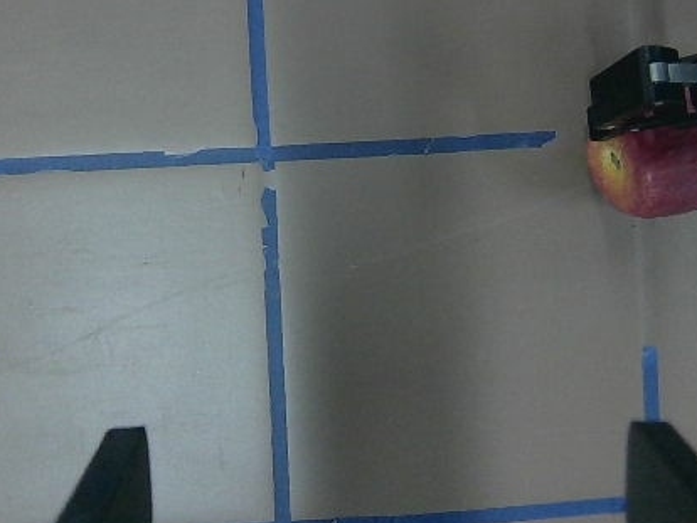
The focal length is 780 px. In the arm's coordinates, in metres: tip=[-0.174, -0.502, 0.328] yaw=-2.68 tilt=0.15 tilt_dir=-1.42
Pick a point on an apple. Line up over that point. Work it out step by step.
Apple: at (664, 170)
Going straight down, the gripper lands at: (323, 268)
Error right in the picture ≈ 0.188 m
Error up in the picture ≈ 0.057 m
Picture right, in the arm's axes = (cos(yaw), sin(yaw)) = (cos(-2.68), sin(-2.68)) = (-0.895, -0.445)
Picture up, in the arm's axes = (-sin(yaw), cos(yaw)) = (0.445, -0.895)
Move = error right * picture right + error up * picture up = 0.188 * (-0.895, -0.445) + 0.057 * (0.445, -0.895) = (-0.143, -0.135) m
New position = tip + move = (-0.174, -0.502) + (-0.143, -0.135) = (-0.317, -0.637) m
Length of the move = sqrt((-0.143)^2 + (-0.135)^2) = 0.197 m
Lined up already (within 0.02 m)? 0.197 >= 0.02, so no
